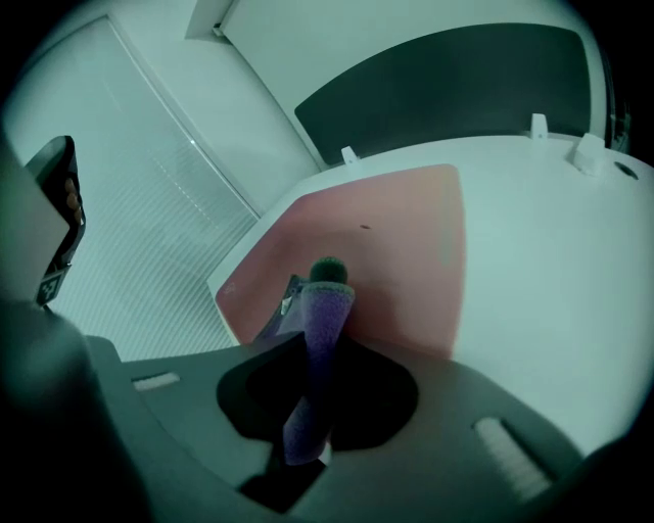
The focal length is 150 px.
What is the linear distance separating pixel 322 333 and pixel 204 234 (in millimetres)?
653

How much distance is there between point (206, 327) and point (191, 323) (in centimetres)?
7.0

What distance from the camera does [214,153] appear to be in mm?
464

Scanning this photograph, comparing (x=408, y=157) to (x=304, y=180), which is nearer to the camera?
(x=408, y=157)

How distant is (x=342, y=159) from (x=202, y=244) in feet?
2.054

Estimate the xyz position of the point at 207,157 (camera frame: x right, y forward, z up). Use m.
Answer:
(-0.453, 0.457, 0.396)

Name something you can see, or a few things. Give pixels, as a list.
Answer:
- purple cloth [325,307]
- dark grey partition panel [450,83]

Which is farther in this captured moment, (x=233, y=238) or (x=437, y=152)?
(x=233, y=238)

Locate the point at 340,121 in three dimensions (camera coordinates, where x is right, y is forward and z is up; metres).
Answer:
(0.050, 0.374, 0.416)

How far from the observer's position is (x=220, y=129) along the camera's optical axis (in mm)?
446

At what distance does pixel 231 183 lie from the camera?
541 millimetres

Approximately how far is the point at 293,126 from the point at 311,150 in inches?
6.13

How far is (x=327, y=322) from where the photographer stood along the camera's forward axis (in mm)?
90

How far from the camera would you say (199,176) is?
1.507 feet

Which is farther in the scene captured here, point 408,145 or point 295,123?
point 295,123

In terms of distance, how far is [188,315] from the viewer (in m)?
0.504

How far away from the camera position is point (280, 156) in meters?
0.645

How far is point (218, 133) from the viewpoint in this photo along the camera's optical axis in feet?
1.466
